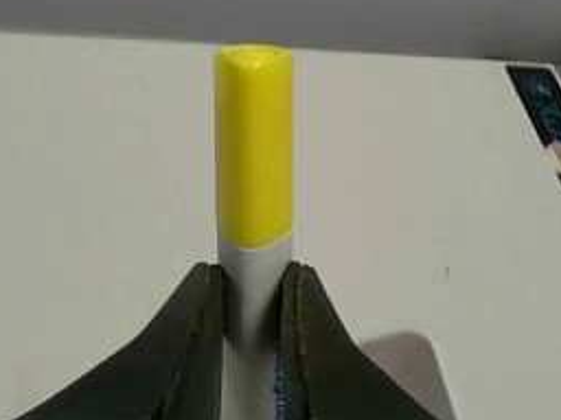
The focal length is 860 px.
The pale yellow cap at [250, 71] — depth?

13 cm

